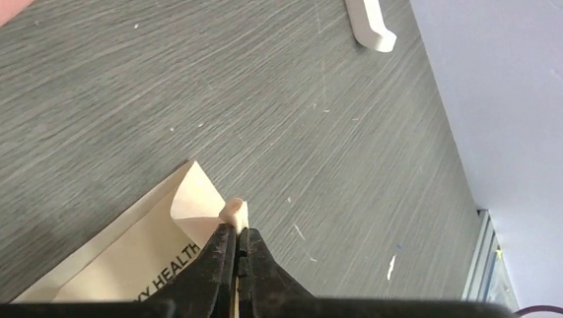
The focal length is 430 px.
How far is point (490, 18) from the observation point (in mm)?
543

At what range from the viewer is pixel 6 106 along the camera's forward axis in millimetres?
166

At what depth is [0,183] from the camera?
15.9 cm

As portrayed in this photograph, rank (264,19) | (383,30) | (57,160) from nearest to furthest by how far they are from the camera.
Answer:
(57,160) → (264,19) → (383,30)

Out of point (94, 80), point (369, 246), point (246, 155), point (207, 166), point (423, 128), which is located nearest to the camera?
point (94, 80)

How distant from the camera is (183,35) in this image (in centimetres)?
24.9

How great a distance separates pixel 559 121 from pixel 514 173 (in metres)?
0.094

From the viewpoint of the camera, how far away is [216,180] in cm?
25.2

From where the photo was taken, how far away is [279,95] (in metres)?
0.315

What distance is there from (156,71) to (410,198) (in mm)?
333

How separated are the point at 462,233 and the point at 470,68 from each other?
21.9 centimetres

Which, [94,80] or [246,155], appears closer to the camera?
[94,80]

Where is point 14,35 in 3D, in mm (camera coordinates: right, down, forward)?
(-114, -53, 173)

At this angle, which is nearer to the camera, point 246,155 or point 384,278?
point 246,155

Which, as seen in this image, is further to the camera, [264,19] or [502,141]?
[502,141]

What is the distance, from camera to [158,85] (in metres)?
0.229

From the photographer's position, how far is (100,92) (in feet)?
0.659

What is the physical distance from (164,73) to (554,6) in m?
0.475

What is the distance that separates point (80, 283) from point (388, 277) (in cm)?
30.5

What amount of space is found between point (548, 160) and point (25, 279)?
639 millimetres

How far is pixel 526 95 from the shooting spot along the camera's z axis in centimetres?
57.1

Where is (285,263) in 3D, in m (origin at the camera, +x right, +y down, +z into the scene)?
(0.002, 0.072, 0.291)

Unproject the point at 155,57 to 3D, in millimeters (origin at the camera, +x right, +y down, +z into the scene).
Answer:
(-69, -55, 230)
